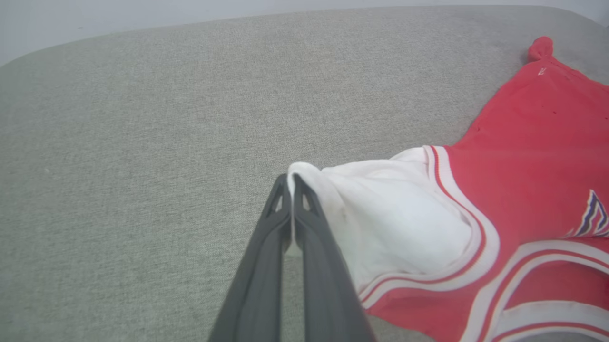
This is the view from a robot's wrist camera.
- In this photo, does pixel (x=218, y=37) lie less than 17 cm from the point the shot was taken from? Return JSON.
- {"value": false}
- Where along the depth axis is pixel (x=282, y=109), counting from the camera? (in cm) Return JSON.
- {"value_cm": 22.4}
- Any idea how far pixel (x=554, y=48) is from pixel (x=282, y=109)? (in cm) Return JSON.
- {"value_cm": 40.6}
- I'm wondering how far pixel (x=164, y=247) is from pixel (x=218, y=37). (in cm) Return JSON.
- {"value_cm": 27.4}
